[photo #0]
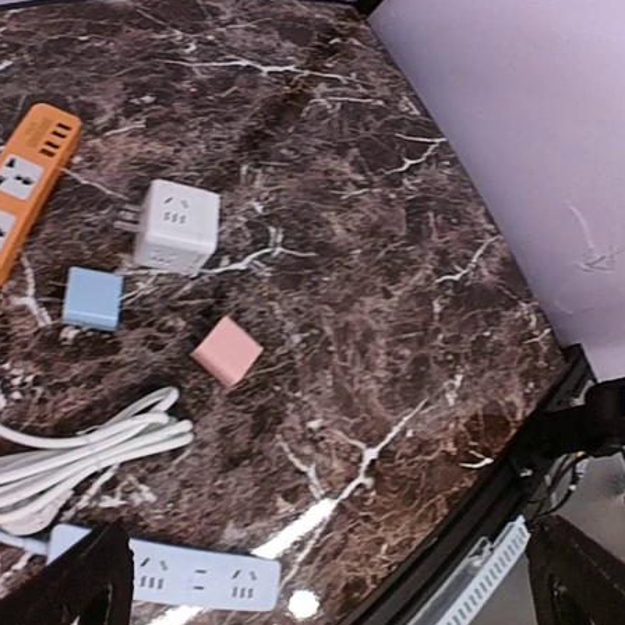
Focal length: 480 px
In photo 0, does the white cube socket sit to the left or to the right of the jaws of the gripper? Left.
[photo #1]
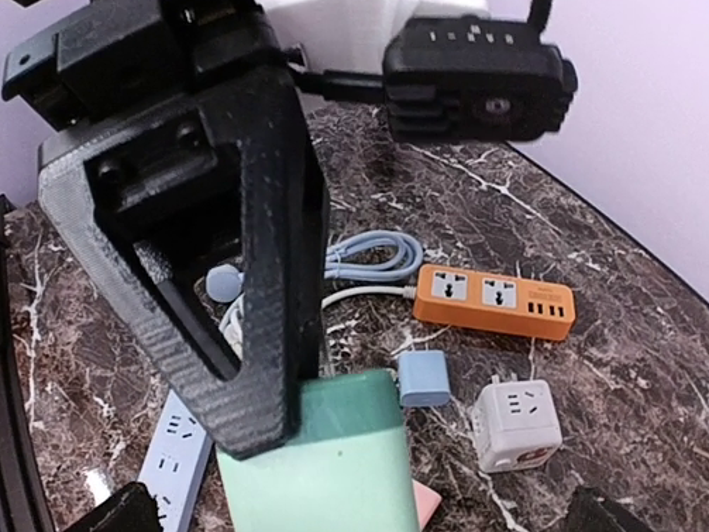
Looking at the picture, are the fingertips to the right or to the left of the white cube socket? Left.
